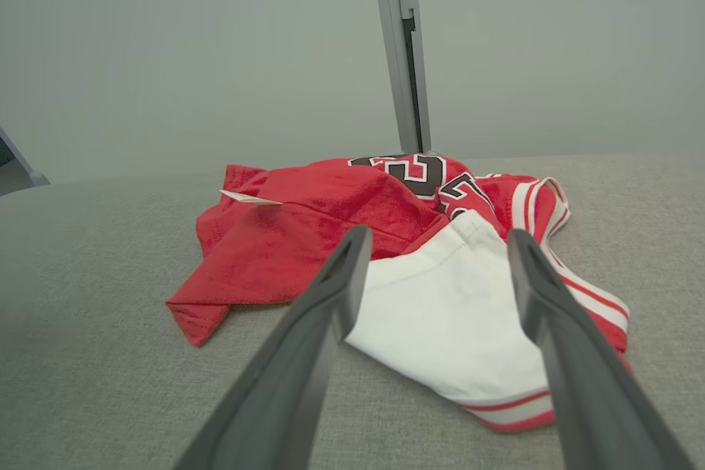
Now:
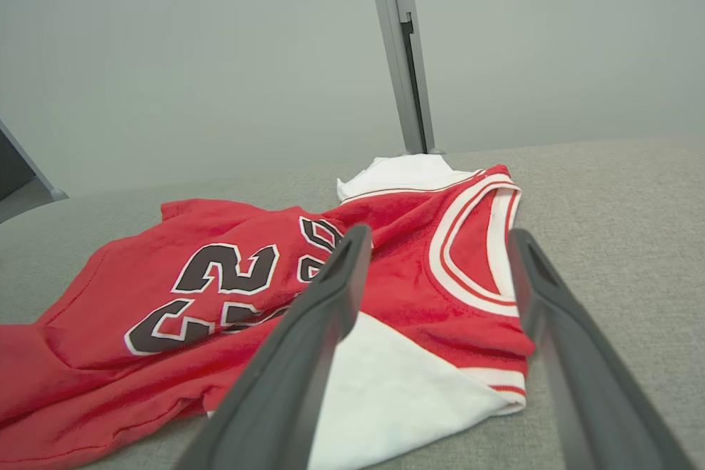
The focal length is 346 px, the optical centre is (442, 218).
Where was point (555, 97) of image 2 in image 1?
[557, 105]
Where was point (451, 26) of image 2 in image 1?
[454, 26]
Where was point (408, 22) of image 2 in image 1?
[410, 19]
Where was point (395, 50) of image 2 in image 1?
[395, 47]
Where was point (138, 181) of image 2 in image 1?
[122, 169]
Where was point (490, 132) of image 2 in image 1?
[489, 137]
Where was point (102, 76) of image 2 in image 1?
[87, 58]
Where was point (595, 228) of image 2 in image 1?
[599, 254]
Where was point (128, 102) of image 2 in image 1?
[113, 87]
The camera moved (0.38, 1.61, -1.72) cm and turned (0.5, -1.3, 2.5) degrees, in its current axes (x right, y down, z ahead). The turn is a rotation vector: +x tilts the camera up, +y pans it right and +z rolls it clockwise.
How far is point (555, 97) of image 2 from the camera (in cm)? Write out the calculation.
Match in image 1: (557, 105)
Lens distortion: small
With the camera's turn undone = (557, 105) rotated by (-0.5, 1.3, -2.5) degrees = (560, 102)
Disparity in x = 560 − 555 = 5 px, too small to triangulate
Depth ≈ 64.9 cm
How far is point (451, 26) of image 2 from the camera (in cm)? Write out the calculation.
Match in image 1: (454, 26)
Lens distortion: small
With the camera's turn undone = (454, 26) rotated by (-0.5, 1.3, -2.5) degrees = (453, 29)
Disparity in y = 29 − 26 = 3 px, too small to triangulate
Depth ≈ 59.3 cm
